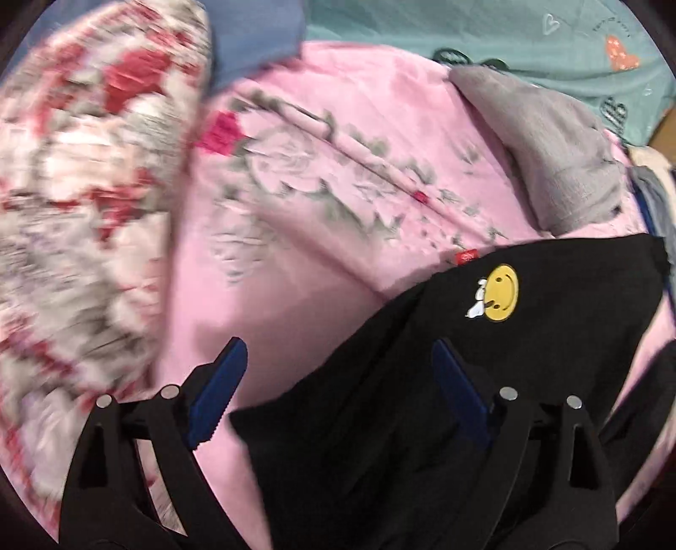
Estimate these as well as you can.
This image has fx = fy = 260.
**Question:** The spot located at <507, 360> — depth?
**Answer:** 15.0 cm

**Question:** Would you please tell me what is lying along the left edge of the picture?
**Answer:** A flowered, padded-looking fabric

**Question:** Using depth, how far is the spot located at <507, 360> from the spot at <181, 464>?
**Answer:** 19.5 cm

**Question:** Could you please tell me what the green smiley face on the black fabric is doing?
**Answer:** The smiley face on the black fabric is actually yellow, and it is smiling.

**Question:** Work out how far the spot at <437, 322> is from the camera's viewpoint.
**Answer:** 15.5 cm

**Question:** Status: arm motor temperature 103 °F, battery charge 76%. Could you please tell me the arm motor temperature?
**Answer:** 103 °F

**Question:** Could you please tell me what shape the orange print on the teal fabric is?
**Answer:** The orange print is shaped like a heart.

